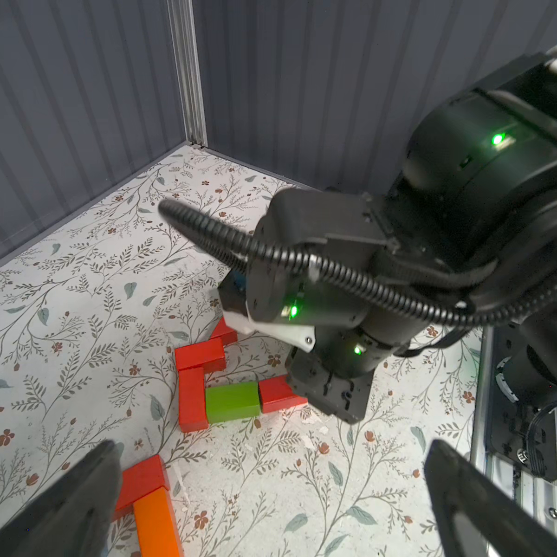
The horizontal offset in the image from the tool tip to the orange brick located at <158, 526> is 0.102 m to the left.
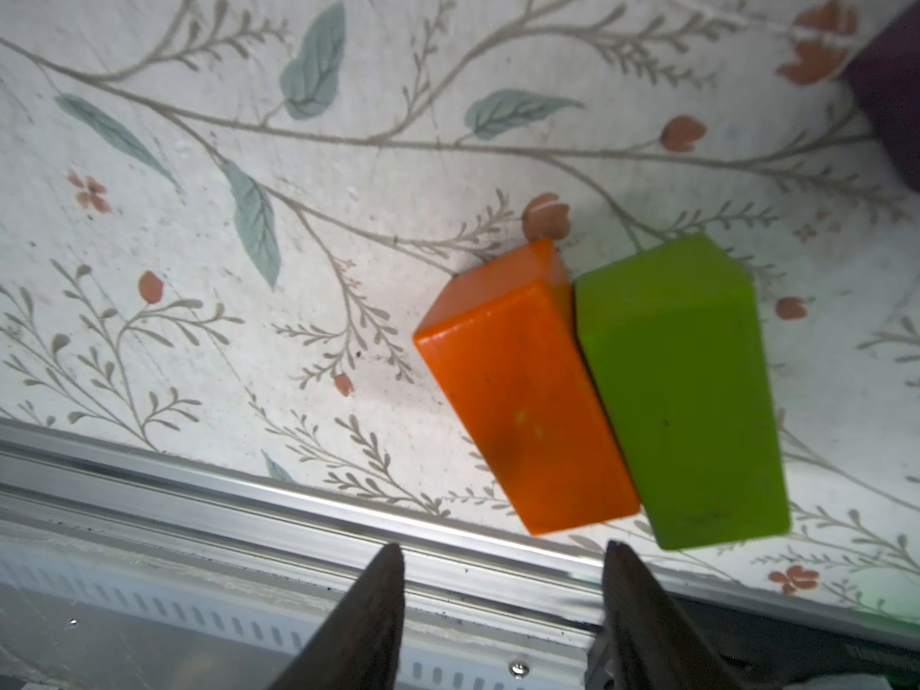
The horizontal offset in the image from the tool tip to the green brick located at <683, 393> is 0.032 m to the right.
